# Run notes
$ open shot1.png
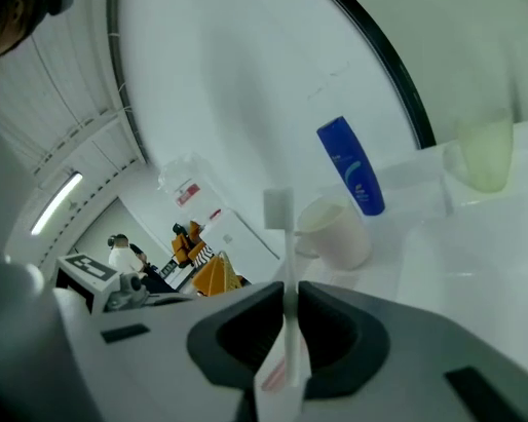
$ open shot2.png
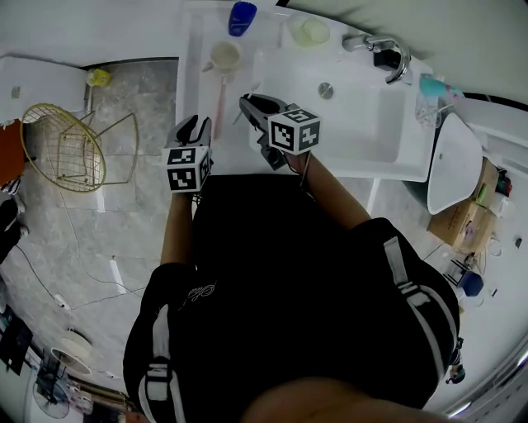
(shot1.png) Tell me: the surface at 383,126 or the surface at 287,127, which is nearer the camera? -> the surface at 383,126
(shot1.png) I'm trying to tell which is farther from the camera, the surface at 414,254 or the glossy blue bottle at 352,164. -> the glossy blue bottle at 352,164
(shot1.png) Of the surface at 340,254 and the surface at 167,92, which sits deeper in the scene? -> the surface at 167,92
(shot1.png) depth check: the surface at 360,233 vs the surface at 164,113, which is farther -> the surface at 164,113
